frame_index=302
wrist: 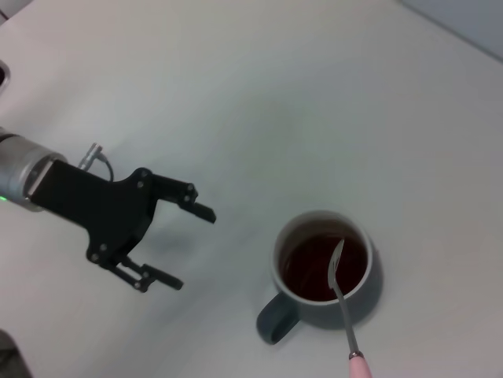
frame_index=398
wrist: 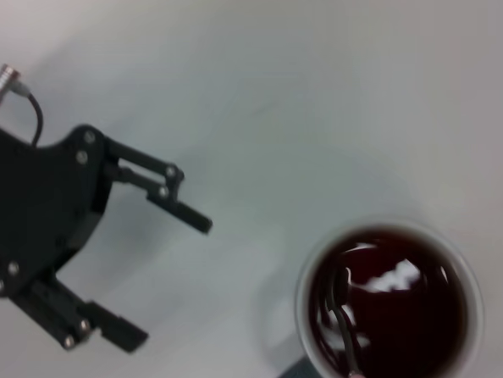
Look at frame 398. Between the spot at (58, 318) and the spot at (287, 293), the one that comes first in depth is the spot at (58, 318).
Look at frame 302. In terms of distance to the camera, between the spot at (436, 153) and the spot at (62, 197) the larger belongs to the spot at (436, 153).
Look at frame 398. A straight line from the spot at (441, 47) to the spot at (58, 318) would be two hundred seventy-eight millimetres long.
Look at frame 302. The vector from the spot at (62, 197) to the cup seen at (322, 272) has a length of two hundred thirty-five millimetres.
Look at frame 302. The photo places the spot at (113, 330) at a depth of four hundred seventy-three millimetres.
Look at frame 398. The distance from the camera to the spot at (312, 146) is three hundred thirty-eight millimetres.
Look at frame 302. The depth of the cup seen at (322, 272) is four hundred thirty millimetres.
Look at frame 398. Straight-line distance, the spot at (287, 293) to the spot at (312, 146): ninety-seven millimetres.
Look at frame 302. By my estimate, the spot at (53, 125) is six hundred seven millimetres from the camera.
